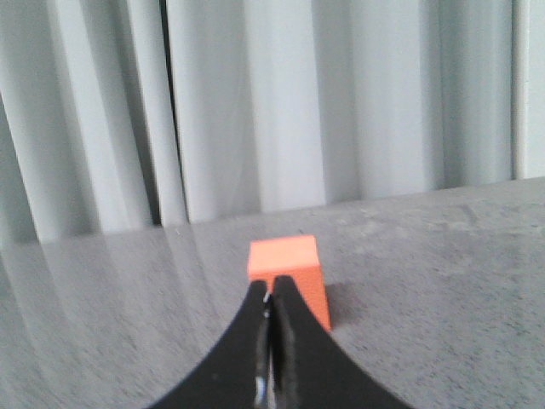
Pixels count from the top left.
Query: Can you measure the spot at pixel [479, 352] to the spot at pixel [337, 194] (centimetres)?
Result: 41.2
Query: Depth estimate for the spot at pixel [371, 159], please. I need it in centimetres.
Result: 68.1
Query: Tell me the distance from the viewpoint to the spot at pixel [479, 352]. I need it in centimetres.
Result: 29.4
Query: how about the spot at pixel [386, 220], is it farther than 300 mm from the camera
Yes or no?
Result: yes
